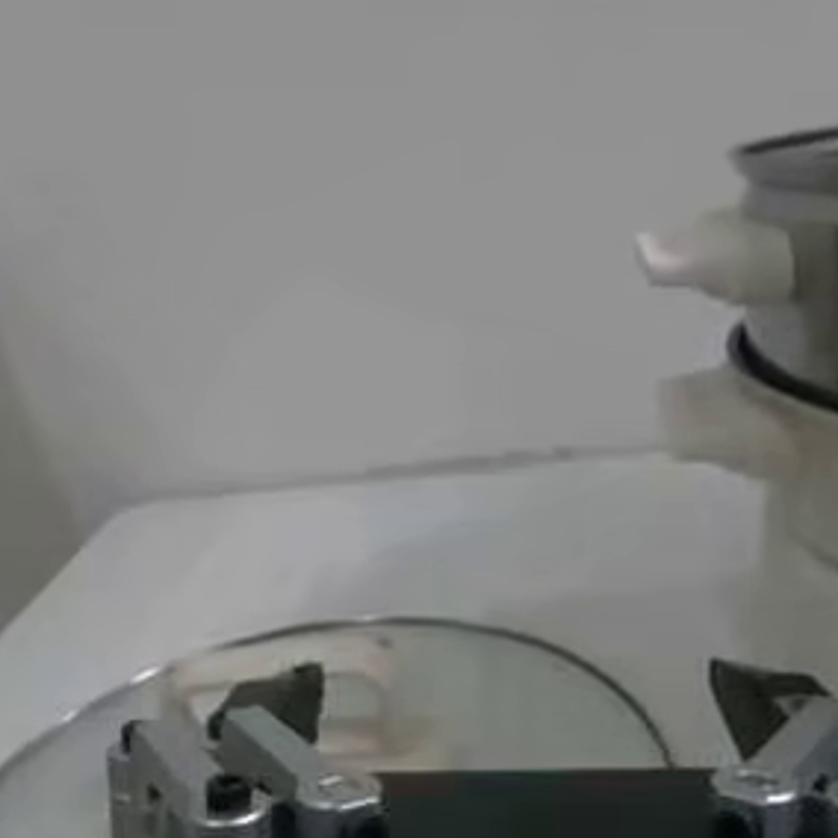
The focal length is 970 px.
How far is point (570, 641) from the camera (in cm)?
47.1
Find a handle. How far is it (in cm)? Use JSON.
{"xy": [727, 255], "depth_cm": 30.6}
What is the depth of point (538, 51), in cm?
62.2
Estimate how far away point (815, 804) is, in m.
0.155
